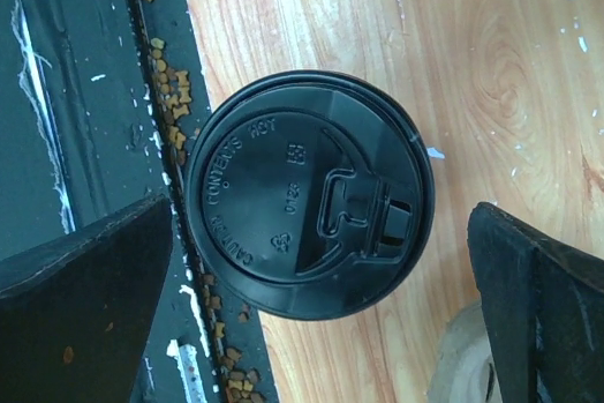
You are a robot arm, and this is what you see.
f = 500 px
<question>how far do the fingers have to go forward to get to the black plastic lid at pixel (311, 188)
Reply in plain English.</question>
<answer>Along where the gripper points, the separation between its tips and the black plastic lid at pixel (311, 188) is 1.4 centimeters.</answer>
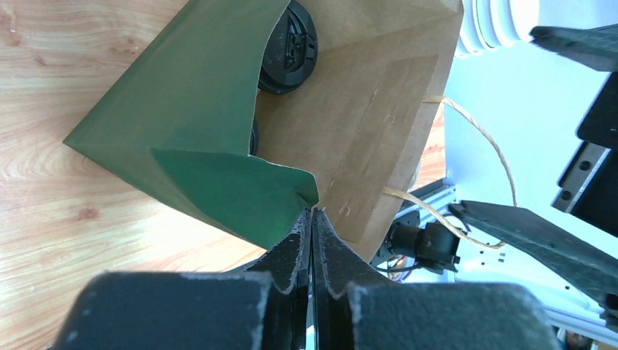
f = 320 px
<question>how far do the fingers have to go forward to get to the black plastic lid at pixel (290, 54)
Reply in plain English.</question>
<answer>Along where the gripper points, the separation between its tips and the black plastic lid at pixel (290, 54) is 18.8 centimeters.</answer>
